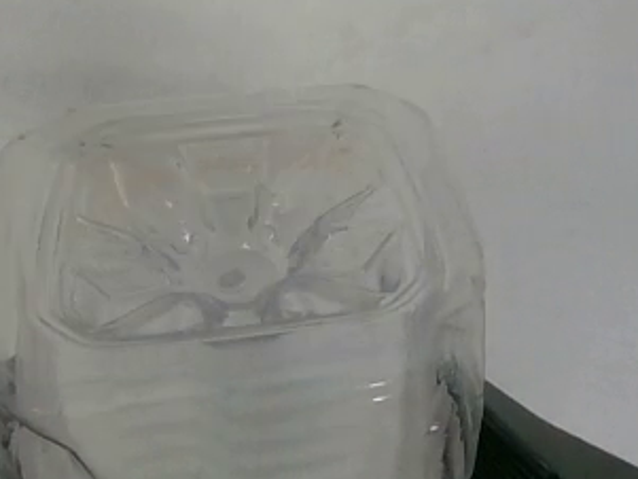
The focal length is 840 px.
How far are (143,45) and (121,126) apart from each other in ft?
0.09

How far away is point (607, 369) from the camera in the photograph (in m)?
0.34

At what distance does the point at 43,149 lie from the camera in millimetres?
251

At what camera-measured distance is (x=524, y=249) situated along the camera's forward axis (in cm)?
31.2

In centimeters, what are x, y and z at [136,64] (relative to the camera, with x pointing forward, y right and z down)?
(25.9, -5.7, -5.5)

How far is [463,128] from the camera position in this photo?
0.29 m

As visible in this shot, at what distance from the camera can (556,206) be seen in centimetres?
31.0

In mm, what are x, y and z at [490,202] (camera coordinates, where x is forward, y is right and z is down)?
(303, 60, -13)

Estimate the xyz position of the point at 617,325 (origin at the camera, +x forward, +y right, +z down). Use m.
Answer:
(0.333, 0.115, 0.033)

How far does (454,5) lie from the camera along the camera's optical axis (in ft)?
0.91

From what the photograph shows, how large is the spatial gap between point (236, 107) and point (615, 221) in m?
0.15

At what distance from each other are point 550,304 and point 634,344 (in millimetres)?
43

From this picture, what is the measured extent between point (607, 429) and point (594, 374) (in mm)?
27

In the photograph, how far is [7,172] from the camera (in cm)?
25.4

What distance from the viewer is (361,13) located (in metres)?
0.27

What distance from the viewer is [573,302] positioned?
0.32 m
